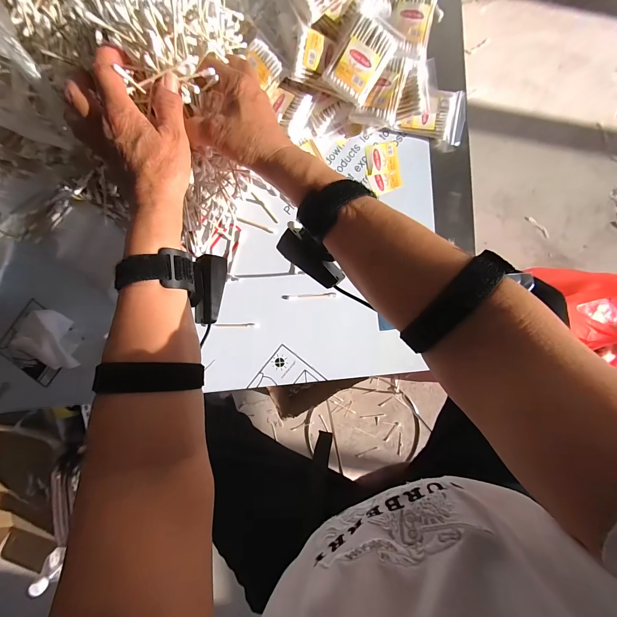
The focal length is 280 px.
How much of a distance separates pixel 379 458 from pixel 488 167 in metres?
0.923

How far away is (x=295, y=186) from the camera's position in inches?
9.36

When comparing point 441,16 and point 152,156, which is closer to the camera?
point 152,156

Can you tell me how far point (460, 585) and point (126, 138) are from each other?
14.99 inches

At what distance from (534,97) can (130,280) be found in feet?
3.802

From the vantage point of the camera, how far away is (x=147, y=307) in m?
0.219

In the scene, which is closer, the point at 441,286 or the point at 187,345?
the point at 441,286

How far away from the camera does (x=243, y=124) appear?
0.244m

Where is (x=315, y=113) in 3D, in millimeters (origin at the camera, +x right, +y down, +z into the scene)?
(10, -253, 368)

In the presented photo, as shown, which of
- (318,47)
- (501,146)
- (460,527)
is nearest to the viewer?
(460,527)

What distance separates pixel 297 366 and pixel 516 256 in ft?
2.745

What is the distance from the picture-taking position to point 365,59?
0.328 meters

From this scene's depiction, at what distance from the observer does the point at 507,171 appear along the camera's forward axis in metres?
0.824

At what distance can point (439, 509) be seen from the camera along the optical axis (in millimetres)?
191

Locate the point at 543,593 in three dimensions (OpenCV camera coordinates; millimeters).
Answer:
(108, 131, 131)

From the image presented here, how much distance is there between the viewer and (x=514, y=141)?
80.6 cm

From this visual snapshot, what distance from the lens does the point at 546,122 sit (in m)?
0.795

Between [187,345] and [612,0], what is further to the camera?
[612,0]

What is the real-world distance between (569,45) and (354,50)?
0.971m

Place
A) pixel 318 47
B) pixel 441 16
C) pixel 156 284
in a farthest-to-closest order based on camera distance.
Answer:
pixel 441 16 → pixel 318 47 → pixel 156 284

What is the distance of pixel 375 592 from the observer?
0.159 m

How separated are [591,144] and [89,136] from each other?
122.7cm

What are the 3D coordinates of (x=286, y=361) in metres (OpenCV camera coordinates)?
(-0.031, 0.077, 0.411)
